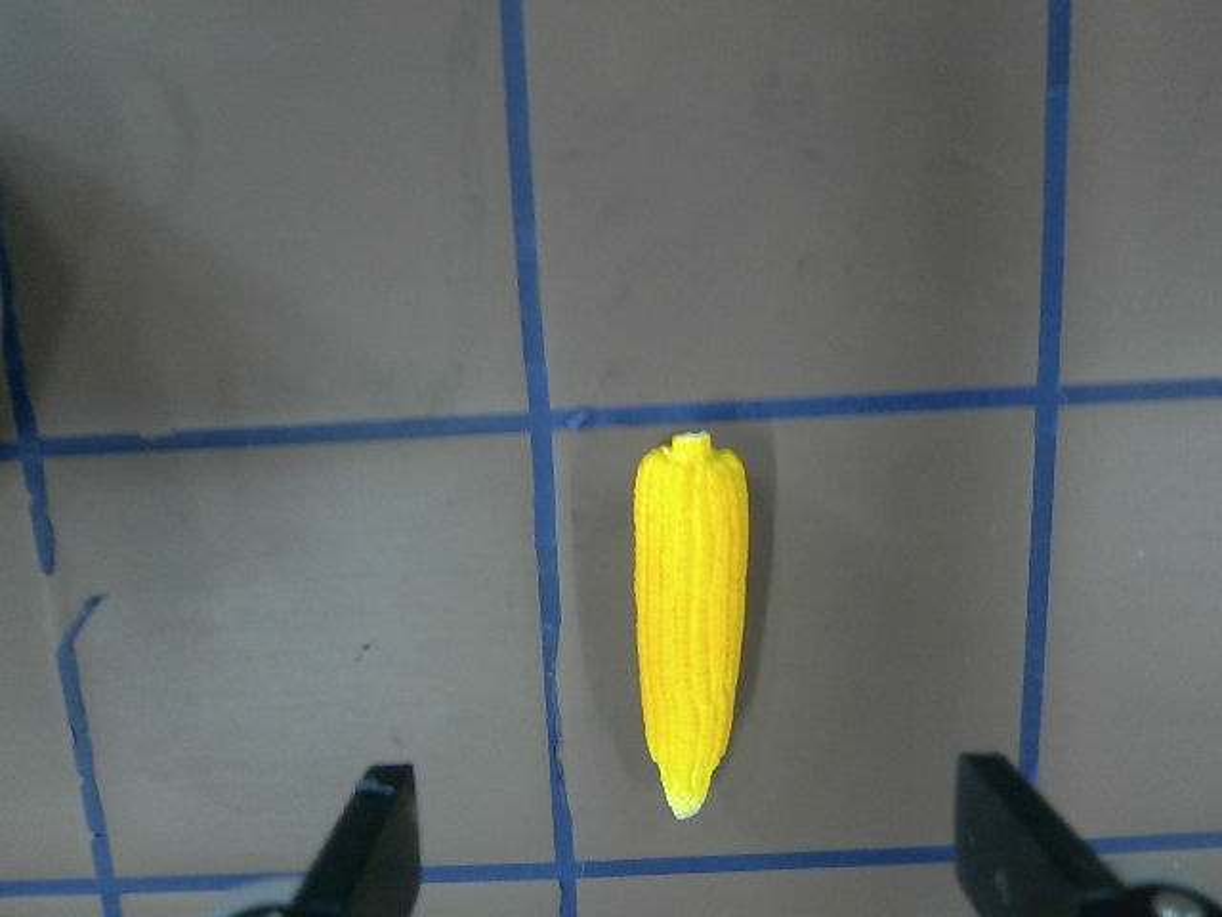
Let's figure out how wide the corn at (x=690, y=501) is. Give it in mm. 48 mm.
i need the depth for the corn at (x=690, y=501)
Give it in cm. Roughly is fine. 38 cm.
